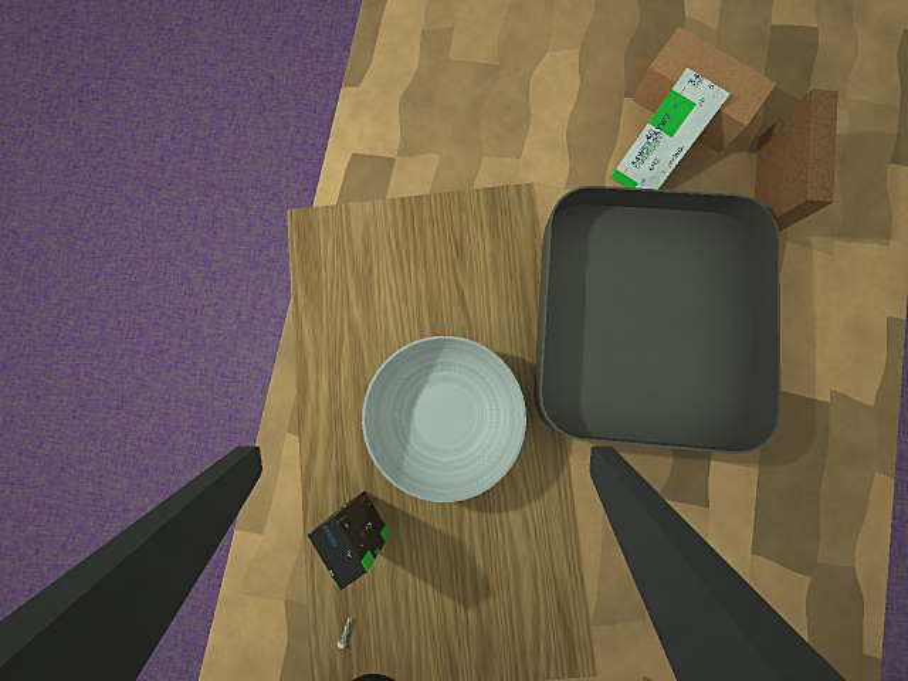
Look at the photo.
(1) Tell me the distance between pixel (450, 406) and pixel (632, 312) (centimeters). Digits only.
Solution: 24.7
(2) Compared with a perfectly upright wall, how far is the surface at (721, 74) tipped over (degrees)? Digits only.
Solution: 90
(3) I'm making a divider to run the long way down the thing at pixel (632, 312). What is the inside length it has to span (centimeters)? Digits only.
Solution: 28.5
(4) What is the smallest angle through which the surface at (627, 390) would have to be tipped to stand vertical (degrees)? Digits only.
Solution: 90
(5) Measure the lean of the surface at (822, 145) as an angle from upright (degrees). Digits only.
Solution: 90
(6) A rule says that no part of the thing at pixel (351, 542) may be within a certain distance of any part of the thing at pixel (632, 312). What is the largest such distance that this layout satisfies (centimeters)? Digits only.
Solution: 22.1
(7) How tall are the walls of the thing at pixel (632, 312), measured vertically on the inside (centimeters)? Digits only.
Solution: 4.5
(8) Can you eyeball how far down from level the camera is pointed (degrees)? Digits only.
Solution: 82
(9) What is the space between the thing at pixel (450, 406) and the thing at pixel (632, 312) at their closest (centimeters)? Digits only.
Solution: 1.8
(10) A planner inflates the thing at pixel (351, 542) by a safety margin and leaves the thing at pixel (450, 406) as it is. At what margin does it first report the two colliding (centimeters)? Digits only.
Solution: 4.1
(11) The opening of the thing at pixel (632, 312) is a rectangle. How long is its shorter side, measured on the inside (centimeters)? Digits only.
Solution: 25.1
